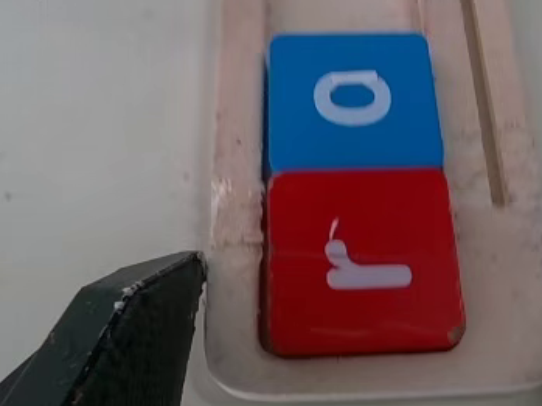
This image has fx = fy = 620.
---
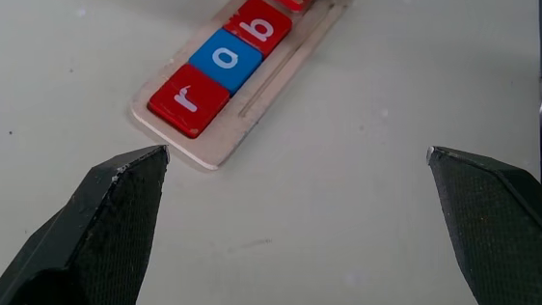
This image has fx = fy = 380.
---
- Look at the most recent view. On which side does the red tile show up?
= left
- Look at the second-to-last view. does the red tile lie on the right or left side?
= right
